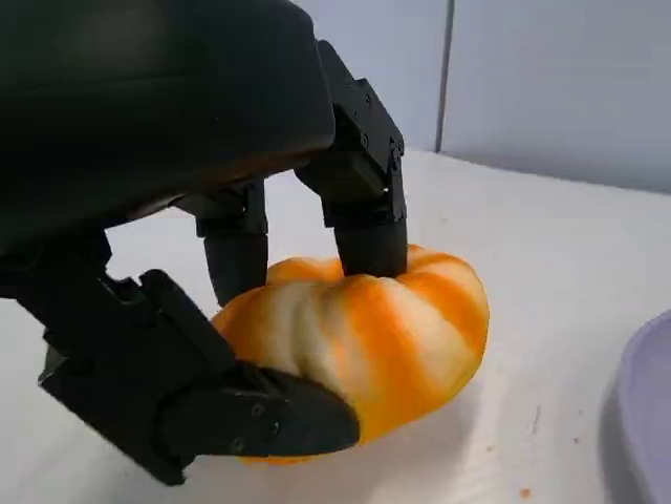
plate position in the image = [644, 421]
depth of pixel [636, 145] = 407 millimetres
